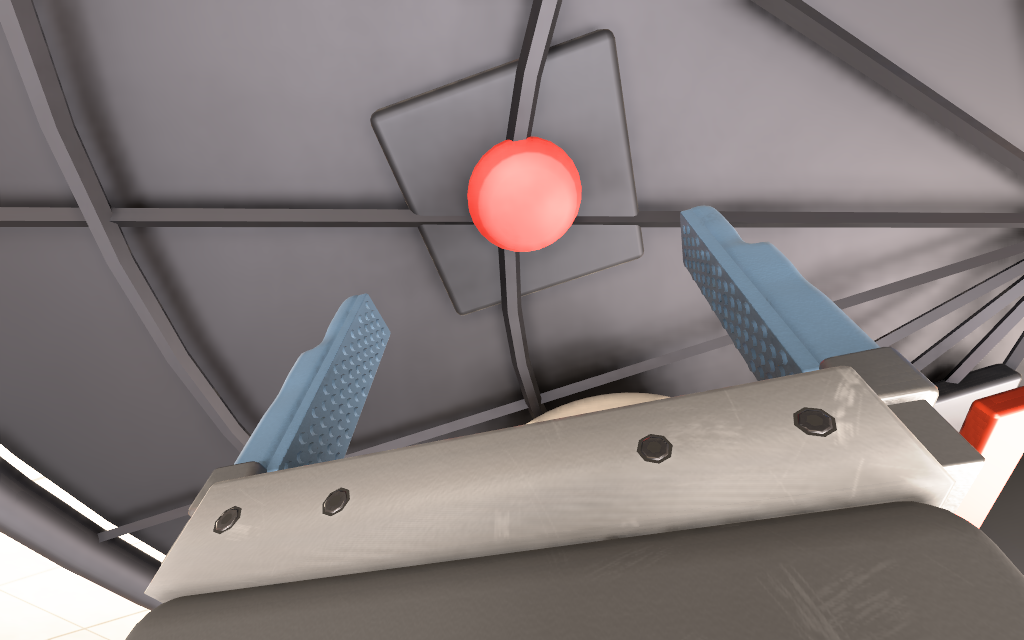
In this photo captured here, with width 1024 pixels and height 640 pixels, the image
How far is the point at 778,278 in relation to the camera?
0.10 meters

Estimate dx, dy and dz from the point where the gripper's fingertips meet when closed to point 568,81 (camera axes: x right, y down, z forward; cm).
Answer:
(1.9, -7.7, 1.3)

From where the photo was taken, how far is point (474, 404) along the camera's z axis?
272 millimetres

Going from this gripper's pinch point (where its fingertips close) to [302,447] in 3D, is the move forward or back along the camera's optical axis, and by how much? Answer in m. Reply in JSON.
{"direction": "back", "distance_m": 0.046}

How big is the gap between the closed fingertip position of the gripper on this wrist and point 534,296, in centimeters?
8.1

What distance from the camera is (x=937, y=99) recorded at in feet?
0.61

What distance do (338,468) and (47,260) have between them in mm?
221

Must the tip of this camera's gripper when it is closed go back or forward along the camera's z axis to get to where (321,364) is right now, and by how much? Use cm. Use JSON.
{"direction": "back", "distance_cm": 2.6}

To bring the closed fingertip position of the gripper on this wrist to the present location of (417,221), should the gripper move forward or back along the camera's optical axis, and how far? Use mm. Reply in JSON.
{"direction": "forward", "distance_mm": 34}

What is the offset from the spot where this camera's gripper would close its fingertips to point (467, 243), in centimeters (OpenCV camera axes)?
(-2.4, -2.0, 4.4)

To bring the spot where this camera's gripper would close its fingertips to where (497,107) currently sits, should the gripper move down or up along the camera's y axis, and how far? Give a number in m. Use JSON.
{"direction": "up", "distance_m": 0.068}

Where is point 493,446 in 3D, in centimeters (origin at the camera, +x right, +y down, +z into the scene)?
(-0.3, 2.0, 6.9)

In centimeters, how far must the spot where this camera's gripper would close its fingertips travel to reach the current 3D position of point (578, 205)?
5.4

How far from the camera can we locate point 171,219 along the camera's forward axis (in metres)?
0.17

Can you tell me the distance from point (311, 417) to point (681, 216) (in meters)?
0.12

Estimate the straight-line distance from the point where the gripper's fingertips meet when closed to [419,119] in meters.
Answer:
0.08

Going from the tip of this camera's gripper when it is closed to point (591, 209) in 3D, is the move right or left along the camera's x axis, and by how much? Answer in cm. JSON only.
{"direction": "right", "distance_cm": 3.3}

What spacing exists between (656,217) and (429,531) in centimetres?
18.0

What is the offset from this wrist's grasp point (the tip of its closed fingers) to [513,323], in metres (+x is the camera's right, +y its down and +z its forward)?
(-0.002, 0.017, 0.066)

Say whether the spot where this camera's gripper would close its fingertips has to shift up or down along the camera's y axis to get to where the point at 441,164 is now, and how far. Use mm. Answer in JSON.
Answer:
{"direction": "up", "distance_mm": 49}
